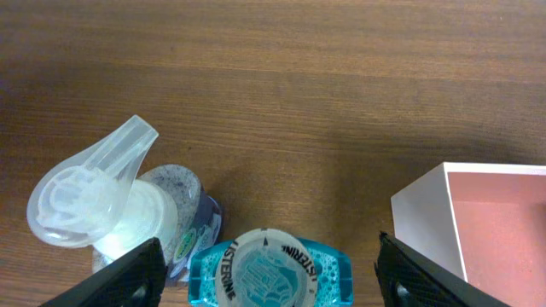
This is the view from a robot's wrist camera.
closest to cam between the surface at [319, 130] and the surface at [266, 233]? the surface at [266, 233]
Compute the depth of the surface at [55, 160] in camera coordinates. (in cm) around 29.9 cm
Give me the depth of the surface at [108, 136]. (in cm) around 11.5 cm
